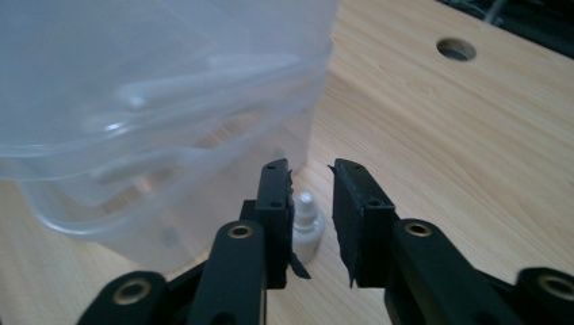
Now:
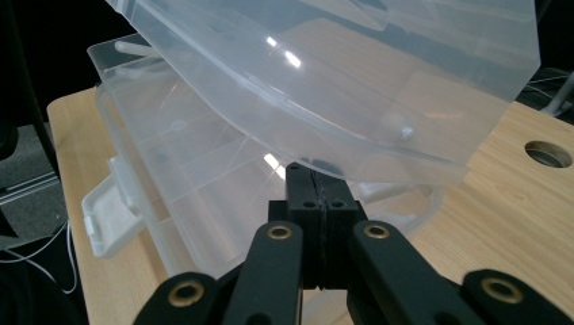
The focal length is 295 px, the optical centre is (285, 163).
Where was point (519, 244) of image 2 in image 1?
[419, 132]
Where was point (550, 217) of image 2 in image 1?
[449, 106]
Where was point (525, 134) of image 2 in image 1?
[439, 32]
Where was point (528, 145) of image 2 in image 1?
[441, 43]
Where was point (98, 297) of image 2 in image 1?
out of view
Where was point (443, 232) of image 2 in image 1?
[351, 128]
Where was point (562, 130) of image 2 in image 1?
[472, 26]
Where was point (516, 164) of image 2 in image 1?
[426, 61]
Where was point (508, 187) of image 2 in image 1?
[416, 82]
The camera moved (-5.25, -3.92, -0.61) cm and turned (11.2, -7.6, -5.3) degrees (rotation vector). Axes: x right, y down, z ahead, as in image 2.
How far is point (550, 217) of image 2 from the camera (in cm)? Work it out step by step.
Same point in image 1: (449, 106)
Lens distortion: small
With the camera's turn undone = (449, 106) rotated by (-11.2, 7.6, 5.3) degrees = (504, 180)
Shift in x = 504 − 550 = -46 px
Pixels from centre = 504 − 285 = 219 px
Depth = (focal length × move right − pixels from centre × move ahead) / shift = (295 × (-5.25) − 219 × (-0.61)) / (-46) = (-1548.75 − (-133.59)) / (-46) = -1415.16 / (-46) = 30.8 cm
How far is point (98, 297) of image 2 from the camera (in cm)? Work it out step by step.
Same point in image 1: out of view, so can't triangulate
Estimated depth ≈ 26.3 cm
